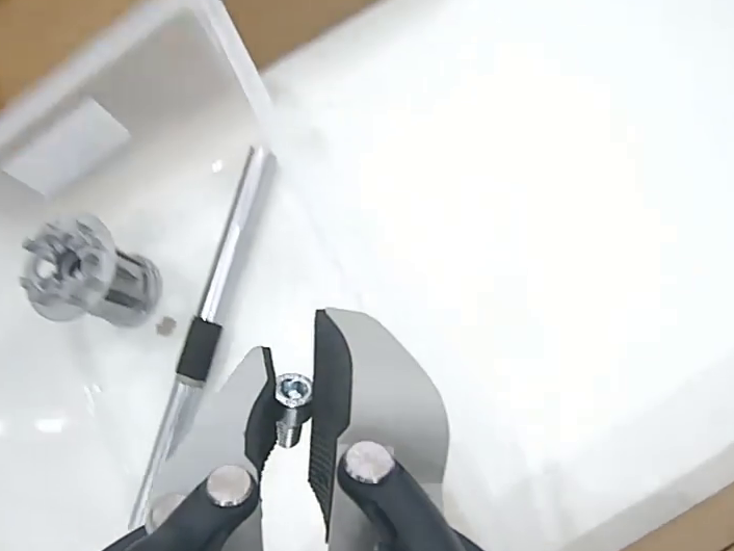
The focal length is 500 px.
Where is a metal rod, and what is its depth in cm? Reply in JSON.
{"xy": [226, 267], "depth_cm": 28.0}
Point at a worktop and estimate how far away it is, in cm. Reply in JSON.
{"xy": [599, 141], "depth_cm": 24.4}
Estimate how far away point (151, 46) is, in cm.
22.7
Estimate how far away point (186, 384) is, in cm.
27.4
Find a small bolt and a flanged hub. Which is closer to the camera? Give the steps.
Small bolt: at (291, 399), depth ≈ 12.2 cm
Flanged hub: at (77, 279), depth ≈ 26.1 cm
Depths: 12.2 < 26.1
Closer to the camera: small bolt
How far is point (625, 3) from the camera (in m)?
0.250
